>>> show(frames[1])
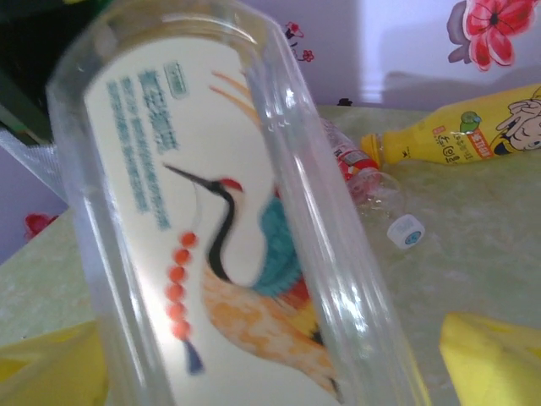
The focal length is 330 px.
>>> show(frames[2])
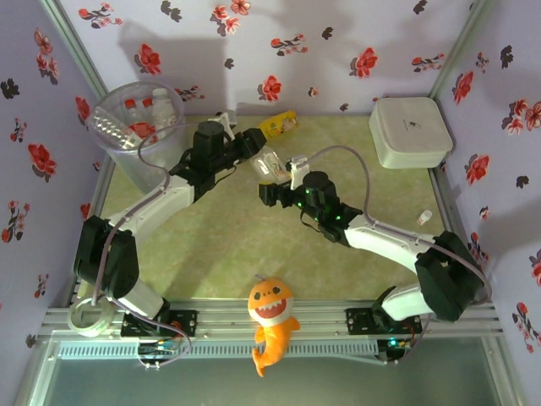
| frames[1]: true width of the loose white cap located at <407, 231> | 3.0 centimetres. |
